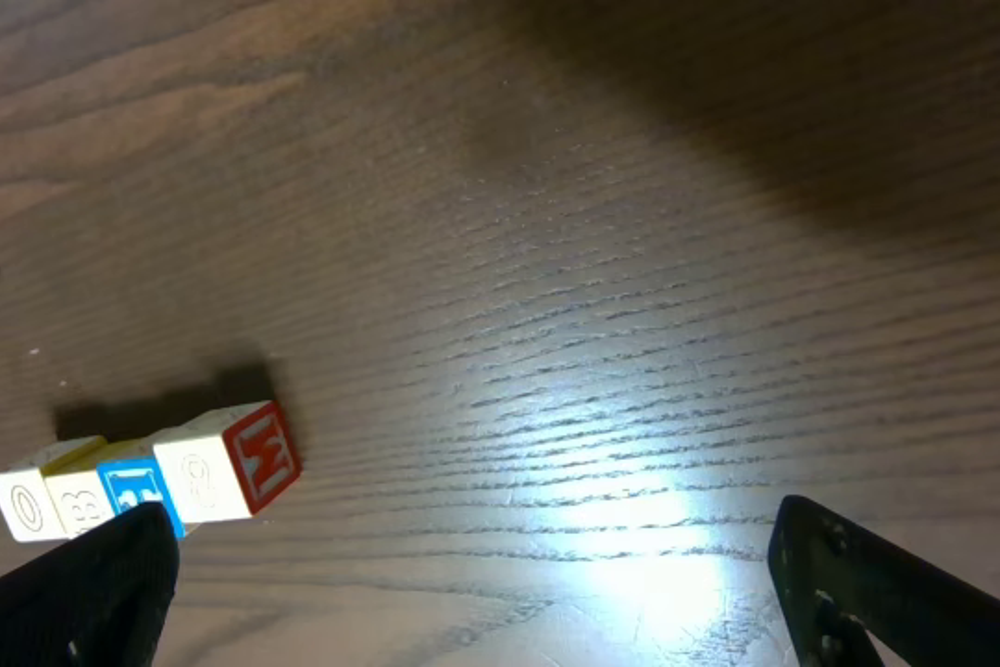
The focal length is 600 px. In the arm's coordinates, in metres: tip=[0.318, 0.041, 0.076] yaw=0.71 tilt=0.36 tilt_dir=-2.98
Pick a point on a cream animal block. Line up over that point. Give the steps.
Cream animal block: at (226, 456)
Going straight down, the gripper lands at: (554, 379)
Error right in the image ≈ -0.096 m
Error up in the image ≈ -0.027 m
Image right, in the arm's axes = (cos(yaw), sin(yaw)) = (cos(0.71), sin(0.71)) = (0.758, 0.652)
Image up, in the arm's axes = (-sin(yaw), cos(yaw)) = (-0.652, 0.758)
Move = error right × image right + error up × image up = -0.096 × (0.758, 0.652) + (-0.027) × (-0.652, 0.758) = (-0.055, -0.083) m
New position = tip + move = (0.318, 0.041) + (-0.055, -0.083) = (0.263, -0.042) m
Length of the move = √((-0.055)² + (-0.083)²) = 0.100 m
Lined up already (within 0.02 m)? 0.100 ≥ 0.02, so no
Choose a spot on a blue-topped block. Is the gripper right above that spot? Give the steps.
Blue-topped block: at (130, 475)
Going straight down, the gripper lands at: (554, 379)
Error right in the image ≈ -0.138 m
Error up in the image ≈ -0.041 m
Image right, in the arm's axes = (cos(yaw), sin(yaw)) = (cos(0.71), sin(0.71)) = (0.758, 0.652)
Image up, in the arm's axes = (-sin(yaw), cos(yaw)) = (-0.652, 0.758)
Move = error right × image right + error up × image up = -0.138 × (0.758, 0.652) + (-0.041) × (-0.652, 0.758) = (-0.078, -0.121) m
New position = tip + move = (0.318, 0.041) + (-0.078, -0.121) = (0.240, -0.080) m
Length of the move = √((-0.078)² + (-0.121)²) = 0.144 m
Lined up (within 0.02 m)? 0.144 ≥ 0.02, so no
